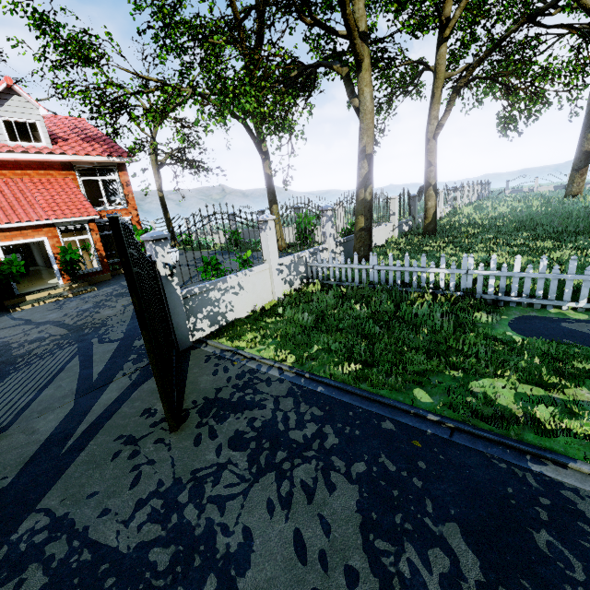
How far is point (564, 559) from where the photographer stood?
2316 mm

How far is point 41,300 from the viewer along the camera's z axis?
12227 mm

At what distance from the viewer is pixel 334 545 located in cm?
258

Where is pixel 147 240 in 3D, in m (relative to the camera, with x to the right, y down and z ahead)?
(-2.97, -1.11, 5.96)

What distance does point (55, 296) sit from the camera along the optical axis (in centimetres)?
1261

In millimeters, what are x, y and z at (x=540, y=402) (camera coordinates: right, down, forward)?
(3258, 1424, 3912)

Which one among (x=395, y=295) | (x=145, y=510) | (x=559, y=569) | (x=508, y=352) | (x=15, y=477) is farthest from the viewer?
(x=395, y=295)

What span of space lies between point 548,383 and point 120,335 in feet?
29.6

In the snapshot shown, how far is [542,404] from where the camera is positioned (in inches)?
153

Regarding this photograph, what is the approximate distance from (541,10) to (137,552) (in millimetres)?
15754

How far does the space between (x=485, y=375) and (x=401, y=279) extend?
14.5ft

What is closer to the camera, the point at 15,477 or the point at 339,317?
the point at 15,477

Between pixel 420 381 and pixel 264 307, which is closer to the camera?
pixel 420 381

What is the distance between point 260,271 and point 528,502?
7.07 meters

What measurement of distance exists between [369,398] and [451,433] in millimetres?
1129

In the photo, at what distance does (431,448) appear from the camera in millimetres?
3441

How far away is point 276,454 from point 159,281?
424 centimetres

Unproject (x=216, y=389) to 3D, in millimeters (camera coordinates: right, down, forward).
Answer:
(-1343, 1610, 5027)

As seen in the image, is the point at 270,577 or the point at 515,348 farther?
the point at 515,348

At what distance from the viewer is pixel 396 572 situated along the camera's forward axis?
2346 mm

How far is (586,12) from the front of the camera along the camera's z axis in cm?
1978

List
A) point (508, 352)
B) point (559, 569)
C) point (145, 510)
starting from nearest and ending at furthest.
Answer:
point (559, 569), point (145, 510), point (508, 352)

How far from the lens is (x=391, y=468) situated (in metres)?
3.23
